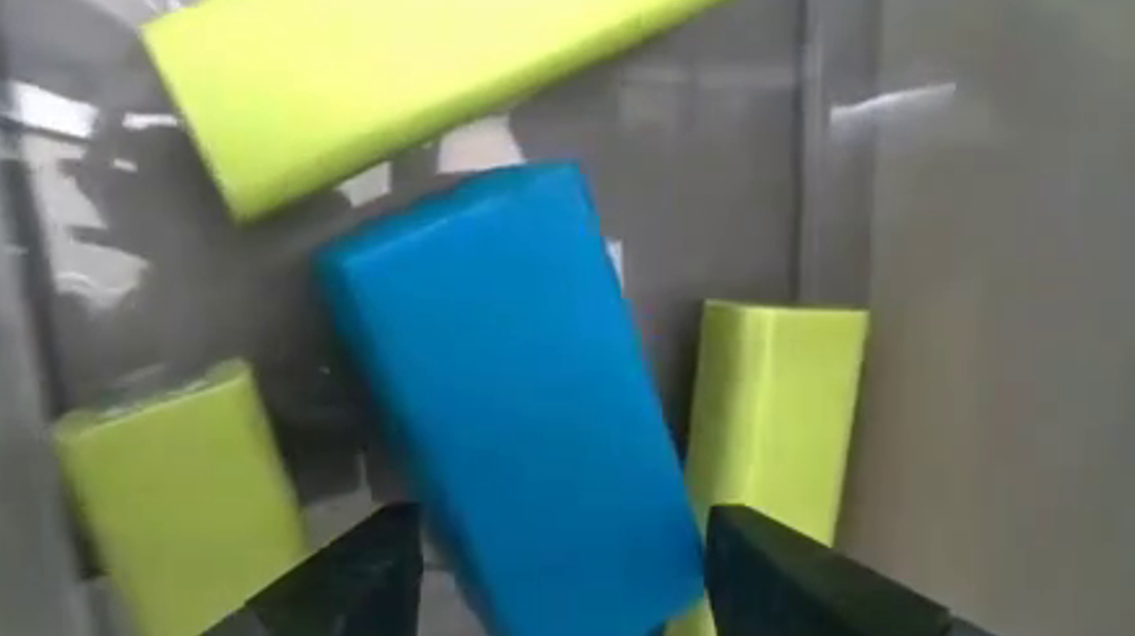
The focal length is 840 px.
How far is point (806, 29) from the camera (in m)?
0.129
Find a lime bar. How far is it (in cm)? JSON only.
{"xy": [406, 29], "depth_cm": 9.4}
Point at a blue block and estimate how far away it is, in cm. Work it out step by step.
Position in the image: (473, 292)
Edge pixels: (414, 475), (646, 370)
Apparent size = sqrt((646 - 414)^2 + (475 - 370)^2) = 255 px
Real size ≈ 3.0 cm
Distance from the camera = focal length * real size / apparent size = 840 * 3.0 / 255 = 9.9 cm
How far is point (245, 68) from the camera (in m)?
0.090
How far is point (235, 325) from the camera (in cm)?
11.7
